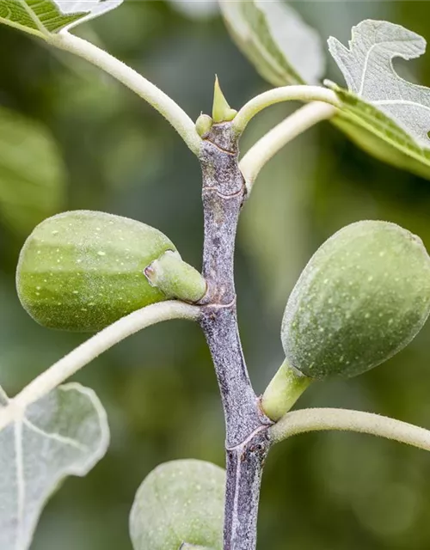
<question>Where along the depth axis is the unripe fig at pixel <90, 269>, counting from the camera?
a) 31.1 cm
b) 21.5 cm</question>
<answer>a</answer>
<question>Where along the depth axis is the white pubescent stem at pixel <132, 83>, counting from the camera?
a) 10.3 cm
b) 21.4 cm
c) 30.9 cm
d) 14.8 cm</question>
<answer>c</answer>
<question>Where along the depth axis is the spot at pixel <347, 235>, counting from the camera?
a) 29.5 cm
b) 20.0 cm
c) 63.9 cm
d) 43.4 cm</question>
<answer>a</answer>
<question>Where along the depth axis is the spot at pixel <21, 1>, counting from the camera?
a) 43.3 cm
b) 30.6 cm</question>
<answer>b</answer>
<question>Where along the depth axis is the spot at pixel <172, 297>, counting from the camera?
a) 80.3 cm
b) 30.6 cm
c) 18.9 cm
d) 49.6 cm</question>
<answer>b</answer>
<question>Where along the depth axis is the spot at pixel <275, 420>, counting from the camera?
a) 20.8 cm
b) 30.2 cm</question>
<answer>b</answer>
